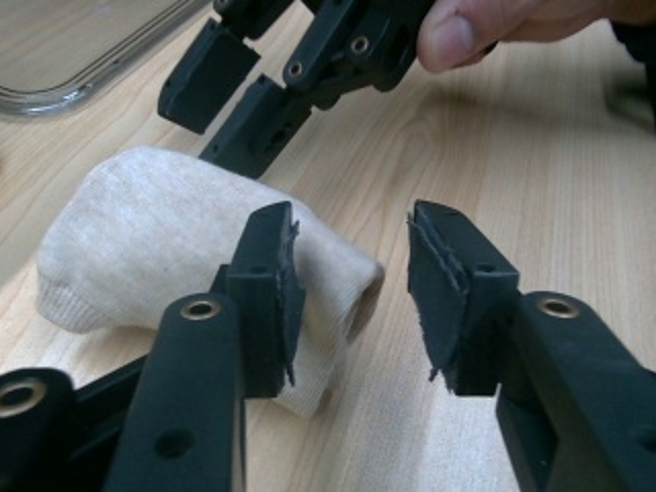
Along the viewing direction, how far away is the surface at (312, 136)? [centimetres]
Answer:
It's about 21.5 centimetres away.
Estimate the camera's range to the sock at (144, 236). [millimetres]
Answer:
120 millimetres or so.
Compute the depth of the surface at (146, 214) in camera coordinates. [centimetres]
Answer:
About 12.1 centimetres.
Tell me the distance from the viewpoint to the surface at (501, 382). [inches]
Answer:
Depth: 3.1 inches.
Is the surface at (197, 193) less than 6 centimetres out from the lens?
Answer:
no
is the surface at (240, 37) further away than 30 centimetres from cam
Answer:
no
